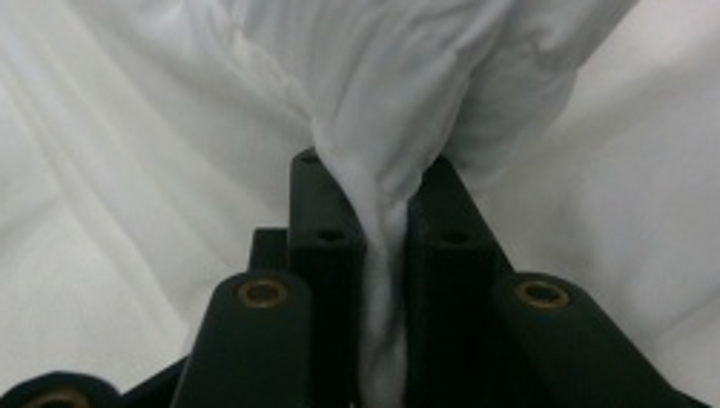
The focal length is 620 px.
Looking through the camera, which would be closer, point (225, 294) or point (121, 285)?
point (225, 294)

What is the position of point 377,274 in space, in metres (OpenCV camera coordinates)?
(0.002, 0.009, 0.086)

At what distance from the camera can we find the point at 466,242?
0.077 m

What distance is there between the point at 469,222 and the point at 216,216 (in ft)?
0.181

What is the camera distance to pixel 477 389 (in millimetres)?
79

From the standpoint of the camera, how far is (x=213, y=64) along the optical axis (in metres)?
0.104

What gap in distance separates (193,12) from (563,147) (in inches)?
3.68

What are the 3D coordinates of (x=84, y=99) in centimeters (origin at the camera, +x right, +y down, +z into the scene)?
(-6.1, -2.3, 13.2)

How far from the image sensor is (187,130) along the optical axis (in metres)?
0.116

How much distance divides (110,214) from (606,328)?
10.1cm

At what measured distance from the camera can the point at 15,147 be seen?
0.138 m

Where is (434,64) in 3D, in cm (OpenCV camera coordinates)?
(1.0, -1.9, 8.7)

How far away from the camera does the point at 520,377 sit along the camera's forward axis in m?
0.065

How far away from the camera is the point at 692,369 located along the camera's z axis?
0.439ft

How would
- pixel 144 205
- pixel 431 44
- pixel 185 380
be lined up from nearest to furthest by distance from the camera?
pixel 185 380, pixel 431 44, pixel 144 205

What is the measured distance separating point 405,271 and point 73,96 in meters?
0.091

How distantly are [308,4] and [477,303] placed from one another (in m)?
0.049

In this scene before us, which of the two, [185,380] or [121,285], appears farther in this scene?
[121,285]

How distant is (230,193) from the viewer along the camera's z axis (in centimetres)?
11.5

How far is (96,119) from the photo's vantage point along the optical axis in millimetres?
130

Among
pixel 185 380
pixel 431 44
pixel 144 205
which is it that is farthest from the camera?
pixel 144 205

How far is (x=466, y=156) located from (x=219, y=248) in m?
0.049
